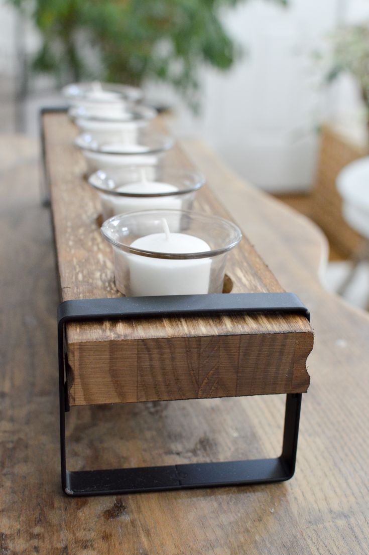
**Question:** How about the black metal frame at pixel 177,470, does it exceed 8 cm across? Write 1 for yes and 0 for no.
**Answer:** 1

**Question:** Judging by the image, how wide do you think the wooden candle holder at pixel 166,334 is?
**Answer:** 10.7 cm

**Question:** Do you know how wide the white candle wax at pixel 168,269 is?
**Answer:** 3.6 cm

